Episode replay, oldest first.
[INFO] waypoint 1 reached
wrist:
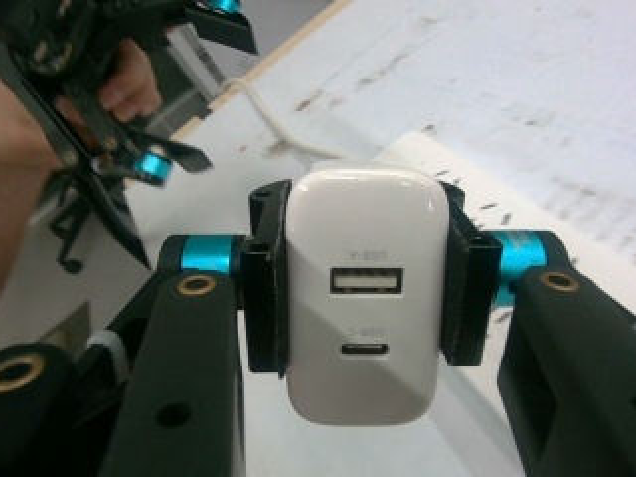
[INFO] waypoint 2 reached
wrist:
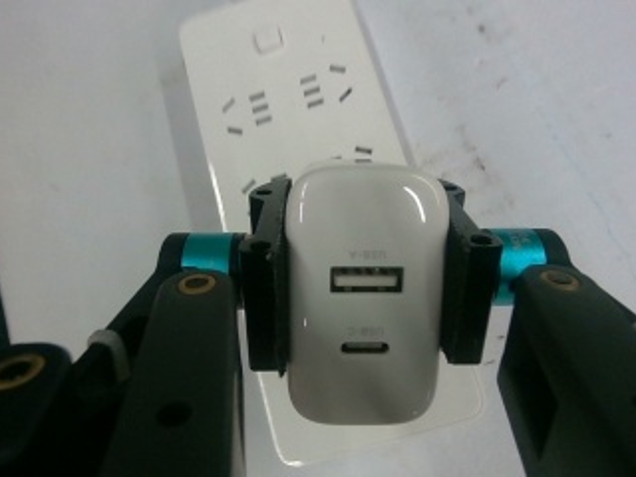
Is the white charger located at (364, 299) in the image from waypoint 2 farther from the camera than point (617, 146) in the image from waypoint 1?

No

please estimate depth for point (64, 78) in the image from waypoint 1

Roughly 23.1 centimeters

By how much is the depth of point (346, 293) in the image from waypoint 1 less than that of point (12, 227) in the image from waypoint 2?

15.4 centimeters

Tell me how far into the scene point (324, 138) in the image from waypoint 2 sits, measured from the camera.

Roughly 19.5 centimeters

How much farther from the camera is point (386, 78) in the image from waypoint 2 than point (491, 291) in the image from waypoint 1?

14.2 centimeters

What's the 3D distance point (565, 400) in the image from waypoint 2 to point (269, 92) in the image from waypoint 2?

Roughly 18.0 centimeters

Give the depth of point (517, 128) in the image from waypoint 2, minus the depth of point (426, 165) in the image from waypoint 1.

-6.7 centimeters

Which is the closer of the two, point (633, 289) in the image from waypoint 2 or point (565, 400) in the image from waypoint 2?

Point (565, 400) in the image from waypoint 2

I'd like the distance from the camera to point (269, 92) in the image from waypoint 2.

Roughly 20.4 centimeters

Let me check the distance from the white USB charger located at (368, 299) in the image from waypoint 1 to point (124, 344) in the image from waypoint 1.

Roughly 4.7 centimeters

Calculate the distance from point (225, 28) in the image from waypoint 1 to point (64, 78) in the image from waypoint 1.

Roughly 9.2 centimeters

